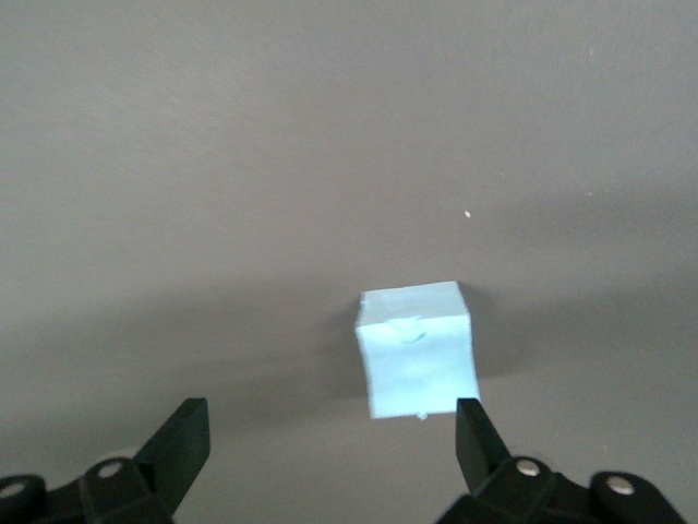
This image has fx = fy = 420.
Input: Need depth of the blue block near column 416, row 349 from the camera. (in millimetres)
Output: About 233 mm.
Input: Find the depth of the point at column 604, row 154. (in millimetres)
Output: About 252 mm.
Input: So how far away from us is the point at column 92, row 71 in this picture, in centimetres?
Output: About 25.7 cm.
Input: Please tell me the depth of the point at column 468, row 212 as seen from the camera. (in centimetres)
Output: About 26.6 cm.
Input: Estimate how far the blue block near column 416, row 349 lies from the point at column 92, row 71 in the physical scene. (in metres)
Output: About 0.257 m.
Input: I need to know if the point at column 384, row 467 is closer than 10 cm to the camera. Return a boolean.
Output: False
